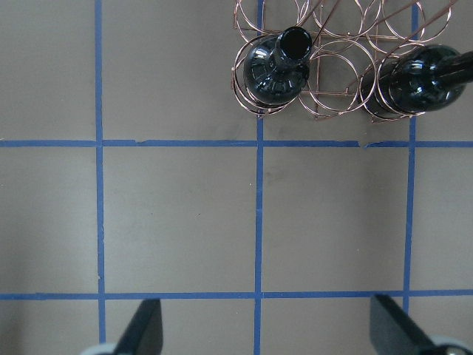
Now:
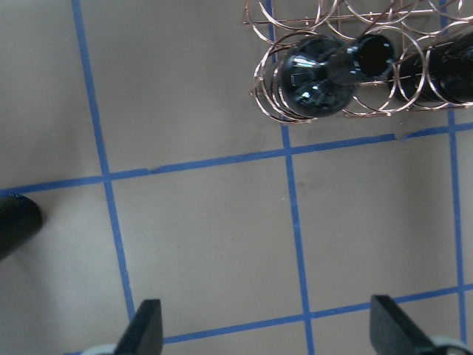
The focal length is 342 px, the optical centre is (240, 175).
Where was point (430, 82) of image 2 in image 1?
[379, 89]
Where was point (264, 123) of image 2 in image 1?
[242, 116]
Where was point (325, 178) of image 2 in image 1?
[290, 172]
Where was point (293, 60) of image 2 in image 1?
[255, 52]
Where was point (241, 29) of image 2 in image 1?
[233, 34]
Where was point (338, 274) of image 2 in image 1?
[292, 262]
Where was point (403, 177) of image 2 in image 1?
[362, 182]
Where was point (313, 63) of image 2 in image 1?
[266, 54]
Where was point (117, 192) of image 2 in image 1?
[106, 157]
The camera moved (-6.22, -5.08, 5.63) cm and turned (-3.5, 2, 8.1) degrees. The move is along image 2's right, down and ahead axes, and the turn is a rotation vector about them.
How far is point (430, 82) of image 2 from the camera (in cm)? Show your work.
Same point in image 1: (379, 89)
Lens distortion: small
Without the rotation = (379, 89) rotated by (3.5, -2, -8.1) degrees = (353, 50)
Disparity in x = 353 - 430 = -77 px
Pixels from centre = 353 - 240 = 113 px
Depth = (focal length × move right - pixels from centre × move ahead) / disparity = (342 × (-6.22) - 113 × 5.63) / (-77) = (-2127.24 - 636.19) / (-77) = -2763.43 / (-77) = 35.9 cm
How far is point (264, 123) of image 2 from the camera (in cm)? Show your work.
Same point in image 1: (242, 116)
Lens distortion: small
Without the rotation = (242, 116) rotated by (3.5, -2, -8.1) degrees = (220, 95)
Disparity in x = 220 - 264 = -44 px
Pixels from centre = 220 - 240 = -20 px
Depth = (focal length × move right - pixels from centre × move ahead) / disparity = (342 × (-6.22) - (-20) × 5.63) / (-44) = (-2127.24 - (-112.6)) / (-44) = -2014.64 / (-44) = 45.8 cm
